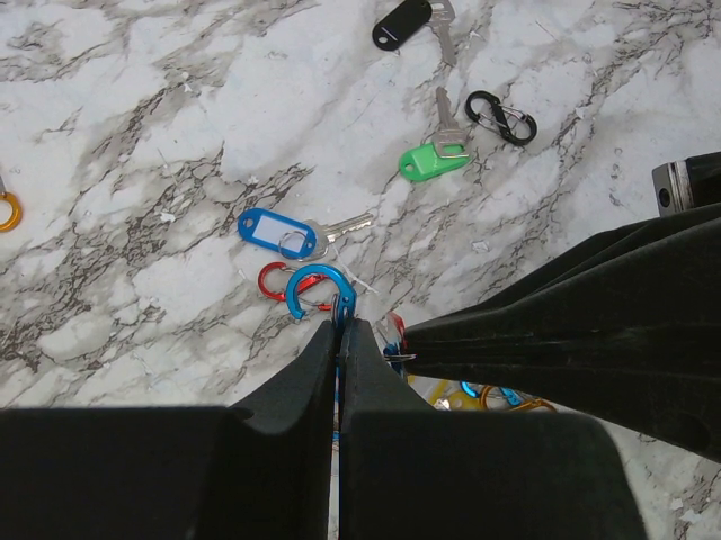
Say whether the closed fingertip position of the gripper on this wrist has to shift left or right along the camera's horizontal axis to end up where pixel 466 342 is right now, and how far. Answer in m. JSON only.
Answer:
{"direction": "right", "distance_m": 0.036}

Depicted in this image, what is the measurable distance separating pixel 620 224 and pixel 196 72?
0.961ft

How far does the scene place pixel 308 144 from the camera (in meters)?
0.280

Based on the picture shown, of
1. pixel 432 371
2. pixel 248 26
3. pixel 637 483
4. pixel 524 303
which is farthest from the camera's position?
pixel 248 26

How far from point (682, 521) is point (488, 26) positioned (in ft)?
1.110

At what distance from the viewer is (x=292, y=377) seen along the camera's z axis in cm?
9.3

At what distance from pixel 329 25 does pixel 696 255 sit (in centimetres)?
28.6

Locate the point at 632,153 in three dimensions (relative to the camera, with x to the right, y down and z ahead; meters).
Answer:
(0.183, -0.084, 0.299)

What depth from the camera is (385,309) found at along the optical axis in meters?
0.265

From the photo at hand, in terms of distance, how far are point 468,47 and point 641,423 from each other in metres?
0.283

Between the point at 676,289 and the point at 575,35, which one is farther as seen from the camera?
the point at 575,35

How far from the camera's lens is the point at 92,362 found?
245mm

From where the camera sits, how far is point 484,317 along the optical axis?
0.119 m

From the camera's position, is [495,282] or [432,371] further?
[495,282]

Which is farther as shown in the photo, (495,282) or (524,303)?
(495,282)

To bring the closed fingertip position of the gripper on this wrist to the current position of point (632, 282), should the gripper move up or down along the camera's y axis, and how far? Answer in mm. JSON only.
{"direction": "up", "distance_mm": 17}

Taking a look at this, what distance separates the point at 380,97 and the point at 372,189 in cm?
6.5

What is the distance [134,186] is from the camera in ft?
0.870

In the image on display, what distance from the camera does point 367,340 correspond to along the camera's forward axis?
122mm

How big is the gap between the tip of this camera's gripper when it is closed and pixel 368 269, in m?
0.122

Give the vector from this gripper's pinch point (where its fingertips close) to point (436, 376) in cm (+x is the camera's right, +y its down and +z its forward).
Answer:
(2.9, 1.2, -1.5)

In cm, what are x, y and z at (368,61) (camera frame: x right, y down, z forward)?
(0.3, -14.4, 29.4)

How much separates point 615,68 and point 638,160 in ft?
0.230

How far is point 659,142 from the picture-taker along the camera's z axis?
30.2 cm

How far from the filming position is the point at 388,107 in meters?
0.289

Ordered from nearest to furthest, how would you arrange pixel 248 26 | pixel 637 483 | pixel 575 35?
pixel 637 483
pixel 248 26
pixel 575 35

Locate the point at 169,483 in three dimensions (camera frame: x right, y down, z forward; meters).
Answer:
(-0.013, 0.014, 0.030)
